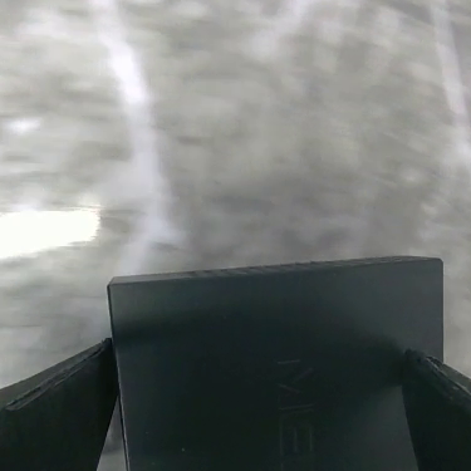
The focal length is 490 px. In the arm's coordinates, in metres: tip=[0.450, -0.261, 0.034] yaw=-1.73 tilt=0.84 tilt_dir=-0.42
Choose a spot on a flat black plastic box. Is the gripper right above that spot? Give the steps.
Flat black plastic box: at (275, 436)
Spot straight below the gripper: (260, 357)
Gap right in the image ≈ 0.003 m
Gap up in the image ≈ -0.022 m
Image right, in the arm's axes = (cos(yaw), sin(yaw)) = (cos(-1.73), sin(-1.73)) = (-0.159, -0.987)
Image up, in the arm's axes = (-sin(yaw), cos(yaw)) = (0.987, -0.159)
Move = gap right * image right + gap up * image up = 0.003 * (-0.159, -0.987) + (-0.022) * (0.987, -0.159) = (-0.022, 0.001) m
Goal = tip + move = (0.450, -0.261) + (-0.022, 0.001) = (0.428, -0.260) m
Distance to move = sqrt((-0.022)^2 + 0.001^2) = 0.022 m
Lined up (within 0.02 m)? 0.022 >= 0.02, so no
